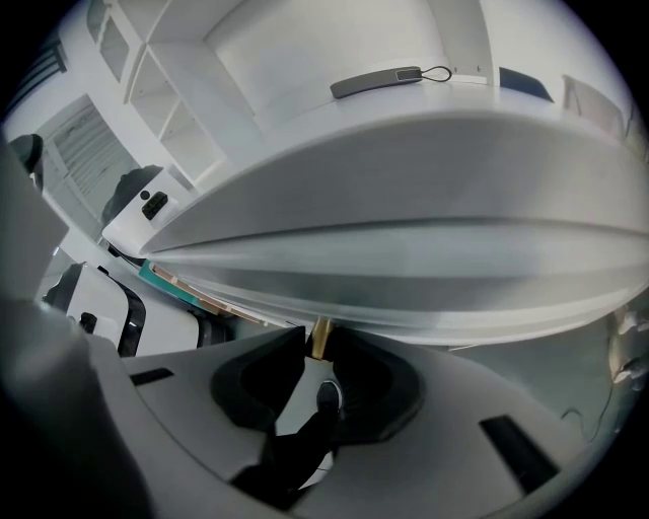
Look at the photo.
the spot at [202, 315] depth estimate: 87.8cm
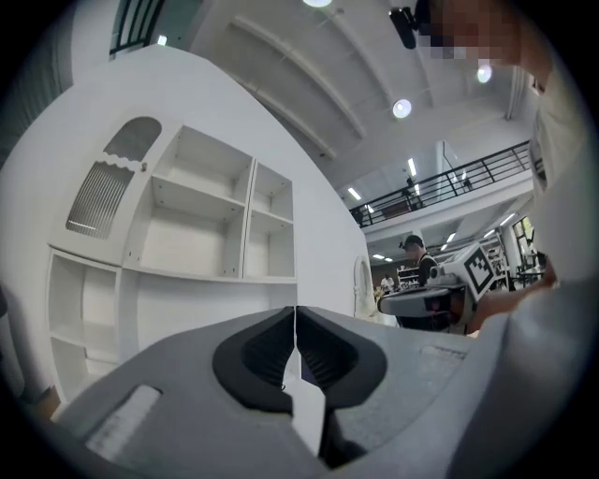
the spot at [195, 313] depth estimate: 53.7cm
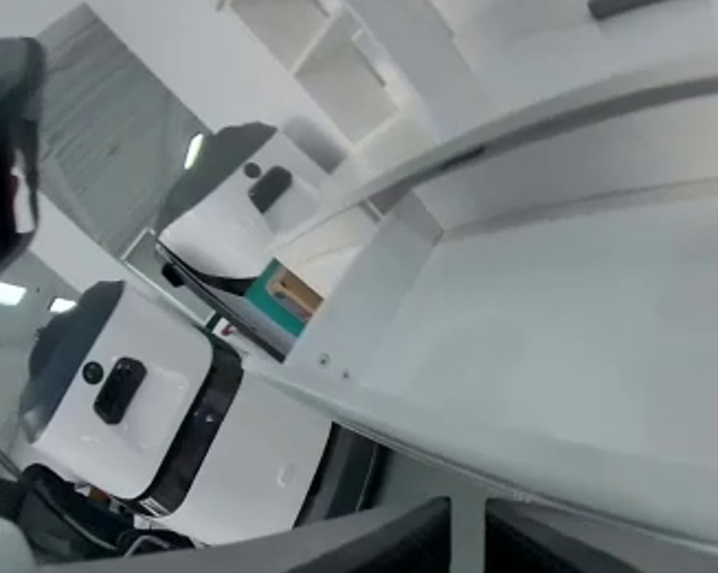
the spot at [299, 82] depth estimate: 83.7cm
